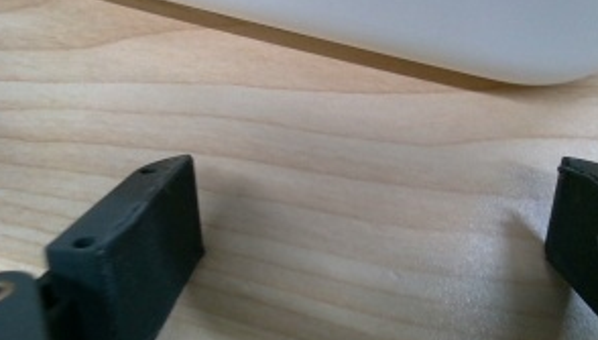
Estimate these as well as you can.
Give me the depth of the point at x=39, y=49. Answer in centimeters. 13.5 cm
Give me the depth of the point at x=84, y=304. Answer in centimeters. 6.5 cm
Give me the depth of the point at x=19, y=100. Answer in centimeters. 12.7 cm
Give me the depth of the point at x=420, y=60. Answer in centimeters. 10.9 cm
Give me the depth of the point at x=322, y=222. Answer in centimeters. 10.5 cm
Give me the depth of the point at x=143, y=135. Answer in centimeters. 11.9 cm
